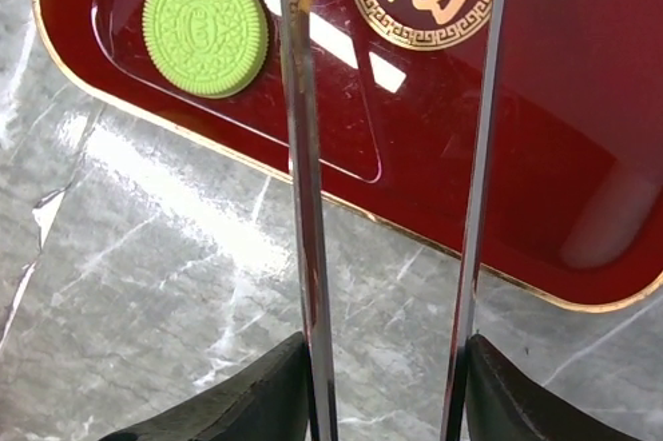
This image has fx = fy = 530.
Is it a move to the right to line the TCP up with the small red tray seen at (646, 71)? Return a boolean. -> true
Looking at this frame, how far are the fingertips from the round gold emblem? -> 11.8 cm
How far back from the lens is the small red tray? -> 17.8 cm
